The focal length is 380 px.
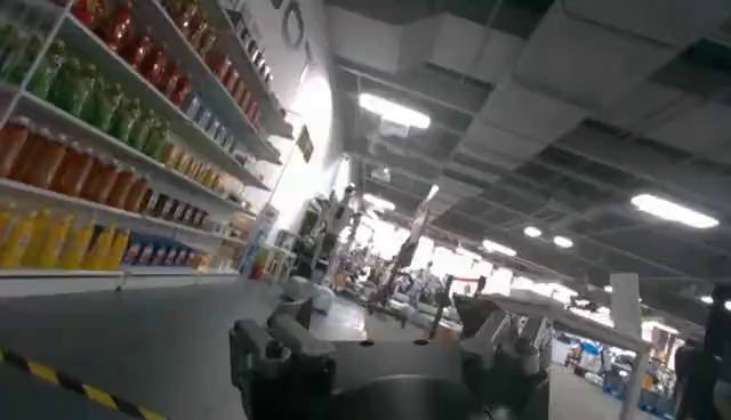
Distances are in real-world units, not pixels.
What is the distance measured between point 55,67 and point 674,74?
14.227 ft

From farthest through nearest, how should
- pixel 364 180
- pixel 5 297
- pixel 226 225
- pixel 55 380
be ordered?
1. pixel 364 180
2. pixel 226 225
3. pixel 5 297
4. pixel 55 380

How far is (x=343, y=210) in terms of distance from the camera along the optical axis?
16.652 feet

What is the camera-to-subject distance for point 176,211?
8.240ft

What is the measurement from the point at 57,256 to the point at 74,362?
71.7 cm

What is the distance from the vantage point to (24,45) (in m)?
1.222

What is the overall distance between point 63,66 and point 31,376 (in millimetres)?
1069

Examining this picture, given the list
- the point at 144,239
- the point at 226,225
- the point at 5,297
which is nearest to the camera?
the point at 5,297

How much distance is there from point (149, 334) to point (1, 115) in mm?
915

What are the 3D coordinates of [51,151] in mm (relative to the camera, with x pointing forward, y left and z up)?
(1394, 1186, 247)

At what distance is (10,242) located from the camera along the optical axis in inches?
53.73

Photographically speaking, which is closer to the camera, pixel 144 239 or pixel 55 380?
pixel 55 380

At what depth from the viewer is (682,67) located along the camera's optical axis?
327.9 cm

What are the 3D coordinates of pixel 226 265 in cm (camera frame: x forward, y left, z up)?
(403.7, 153.5, -51.0)

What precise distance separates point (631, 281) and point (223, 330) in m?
2.133

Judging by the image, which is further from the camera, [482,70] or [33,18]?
[482,70]

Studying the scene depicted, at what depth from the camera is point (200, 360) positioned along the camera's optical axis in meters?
1.484

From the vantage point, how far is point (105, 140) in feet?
5.219

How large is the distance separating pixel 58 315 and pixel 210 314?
37.33 inches

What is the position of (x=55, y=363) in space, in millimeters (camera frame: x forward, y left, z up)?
(1043, 878, -406)

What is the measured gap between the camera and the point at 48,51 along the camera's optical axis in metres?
1.294

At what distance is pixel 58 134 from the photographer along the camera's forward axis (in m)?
1.443

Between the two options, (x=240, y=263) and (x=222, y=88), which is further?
(x=240, y=263)
